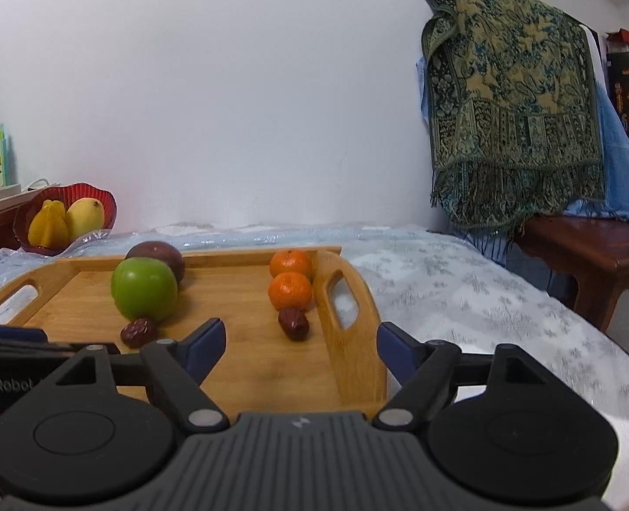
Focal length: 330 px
Taking depth into account, the patterned shawl at x=512, y=111 and the red bowl at x=65, y=221 are 94 cm apart.
The patterned shawl at x=512, y=111 has a depth from the camera of 61 cm.
In camera coordinates, the green apple at x=144, y=289 has a depth of 23 cm.
